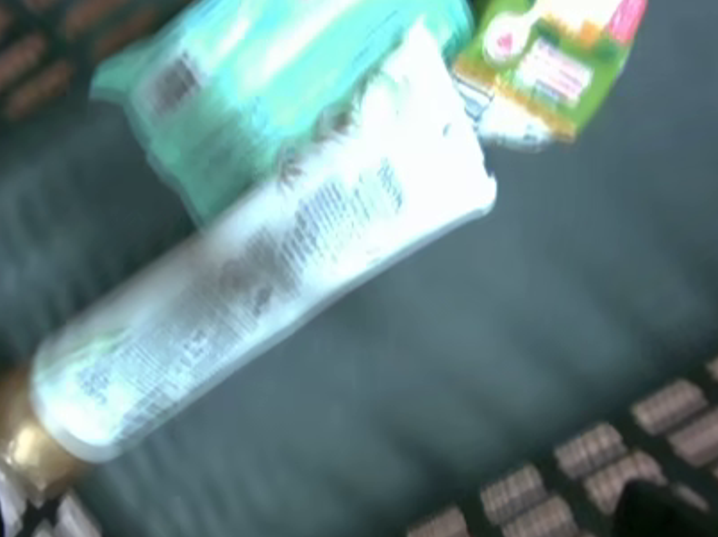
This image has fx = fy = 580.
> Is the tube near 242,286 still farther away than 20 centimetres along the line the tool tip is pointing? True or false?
false
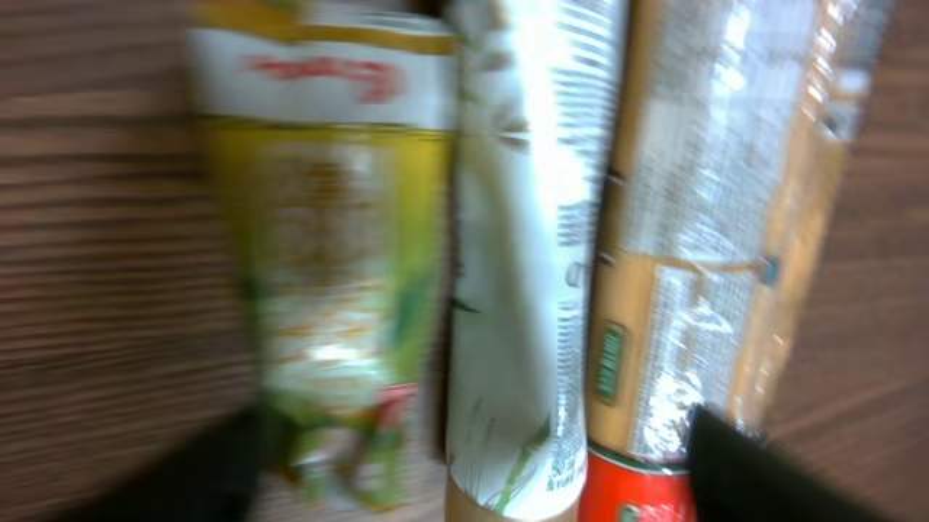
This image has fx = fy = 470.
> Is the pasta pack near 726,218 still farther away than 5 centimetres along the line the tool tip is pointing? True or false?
true
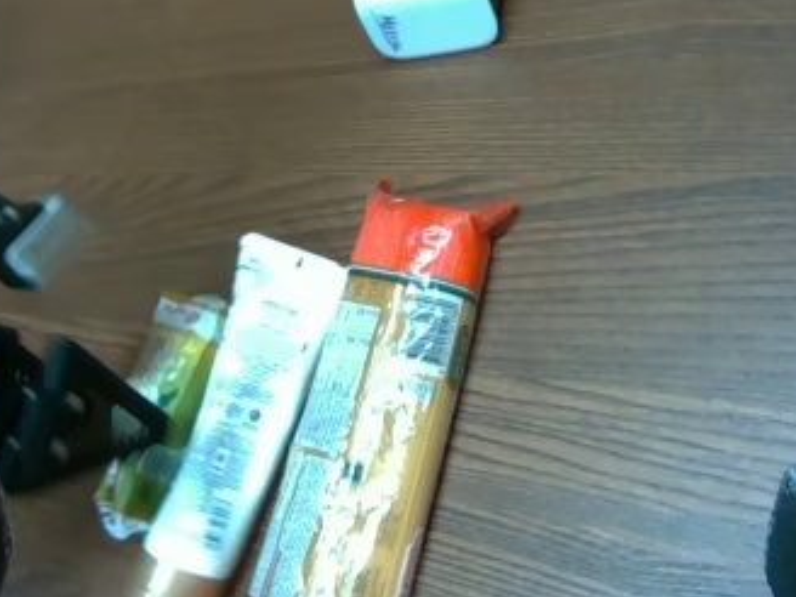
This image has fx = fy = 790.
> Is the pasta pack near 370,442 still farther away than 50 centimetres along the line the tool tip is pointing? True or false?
false
